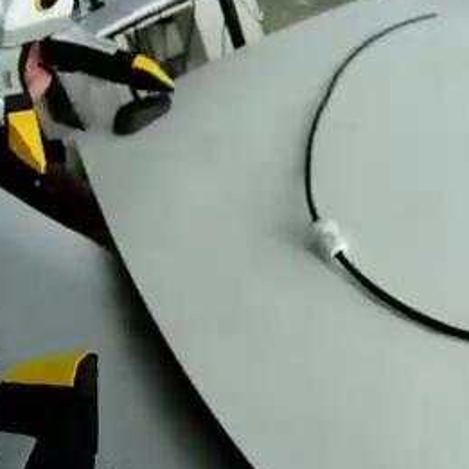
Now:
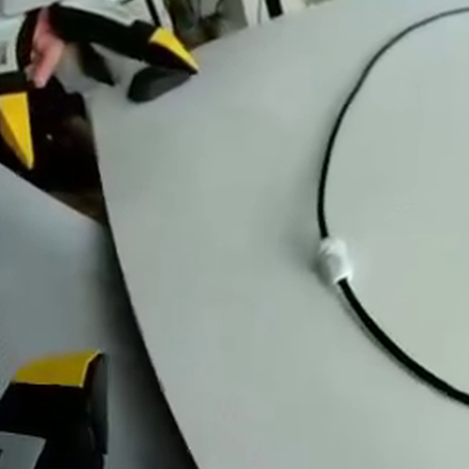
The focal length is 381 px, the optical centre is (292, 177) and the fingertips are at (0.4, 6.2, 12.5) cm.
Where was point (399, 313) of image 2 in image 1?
[396, 277]
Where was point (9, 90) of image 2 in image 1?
[18, 109]
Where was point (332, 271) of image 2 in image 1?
[328, 247]
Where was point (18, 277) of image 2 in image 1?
[34, 293]
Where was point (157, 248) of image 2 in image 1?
[162, 253]
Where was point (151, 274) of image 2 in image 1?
[161, 280]
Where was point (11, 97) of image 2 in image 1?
[21, 114]
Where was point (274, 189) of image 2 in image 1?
[263, 187]
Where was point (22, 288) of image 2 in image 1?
[38, 302]
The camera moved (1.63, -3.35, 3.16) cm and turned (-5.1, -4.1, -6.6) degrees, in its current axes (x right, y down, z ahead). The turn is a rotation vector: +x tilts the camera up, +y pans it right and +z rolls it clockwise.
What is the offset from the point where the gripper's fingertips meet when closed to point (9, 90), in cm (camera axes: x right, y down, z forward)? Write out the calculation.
Same point in image 1: (18, 109)
Lens distortion: too large to triangulate
Depth ≈ 20.9 cm
Right of the camera ≈ -20.0 cm
Down from the camera ≈ -6.1 cm
From the fingertips = (right, down, depth) - fingertips = (-20.0, -6.1, 20.9) - (0.4, 6.2, 12.5) = (-20.4, -12.3, 8.4) cm
Between the fingers? no
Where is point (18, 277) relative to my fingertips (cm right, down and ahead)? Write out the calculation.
Same point in image 1: (34, 293)
Lens distortion: too large to triangulate
Depth ≈ 24.2 cm
Right of the camera ≈ -22.2 cm
Down from the camera ≈ 8.1 cm
From the fingertips = (right, down, depth) - fingertips = (-22.2, 8.1, 24.2) - (0.4, 6.2, 12.5) = (-22.6, 1.9, 11.7) cm
Between the fingers? no
